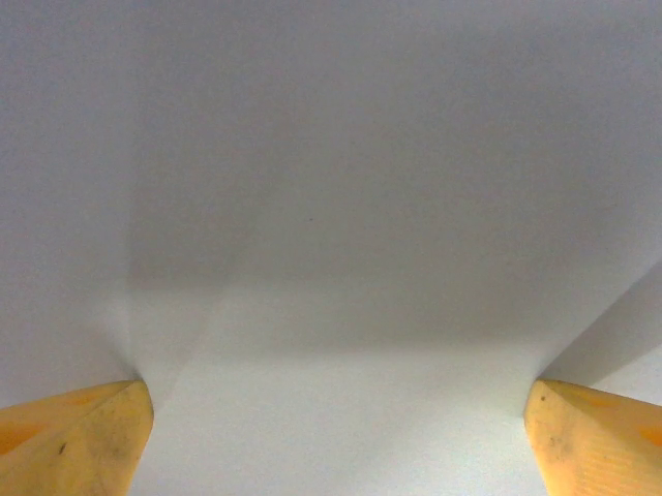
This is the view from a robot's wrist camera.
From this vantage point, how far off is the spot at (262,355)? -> 8.6 cm
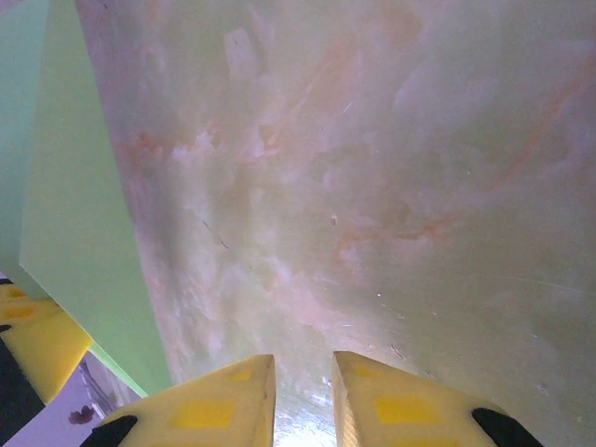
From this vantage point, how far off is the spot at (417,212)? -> 8.2 cm
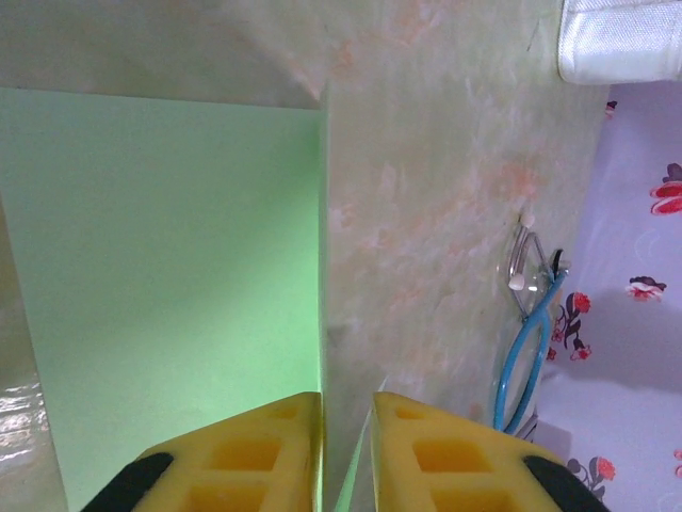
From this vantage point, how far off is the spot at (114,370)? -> 10.7 cm
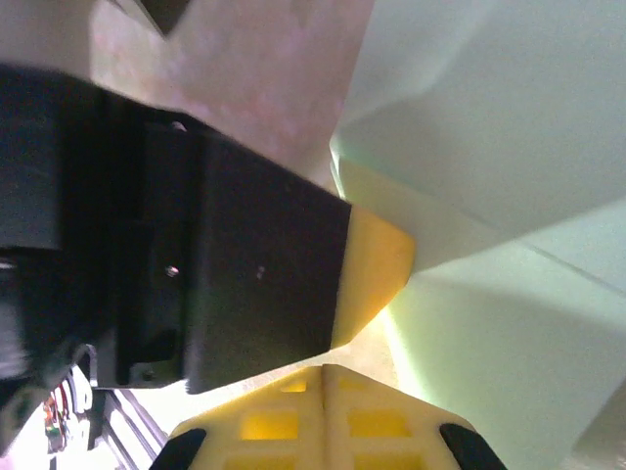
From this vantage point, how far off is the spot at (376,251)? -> 9.1 cm
